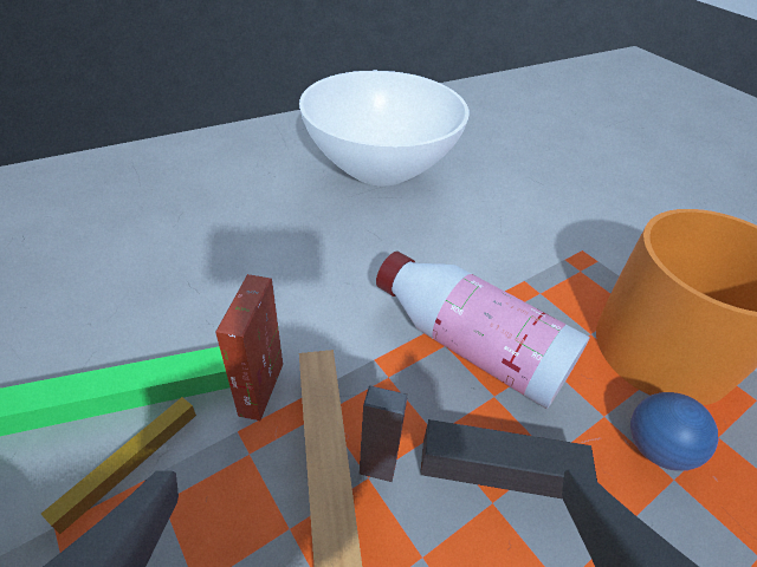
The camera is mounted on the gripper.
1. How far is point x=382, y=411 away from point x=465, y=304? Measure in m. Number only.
0.107
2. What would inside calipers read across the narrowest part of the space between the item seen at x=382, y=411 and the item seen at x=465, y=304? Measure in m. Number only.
0.077
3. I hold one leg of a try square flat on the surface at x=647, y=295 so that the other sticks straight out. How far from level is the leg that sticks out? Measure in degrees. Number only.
0
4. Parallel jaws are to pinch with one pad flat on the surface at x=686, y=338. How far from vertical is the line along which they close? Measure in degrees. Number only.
89
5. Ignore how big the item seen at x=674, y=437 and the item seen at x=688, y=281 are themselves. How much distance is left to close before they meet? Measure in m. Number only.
0.016
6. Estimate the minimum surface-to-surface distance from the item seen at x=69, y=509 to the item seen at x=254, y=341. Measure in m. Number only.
0.025
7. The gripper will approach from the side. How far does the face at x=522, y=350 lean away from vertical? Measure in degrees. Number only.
44
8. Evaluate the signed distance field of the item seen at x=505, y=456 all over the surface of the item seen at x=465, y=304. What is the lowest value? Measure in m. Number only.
0.024
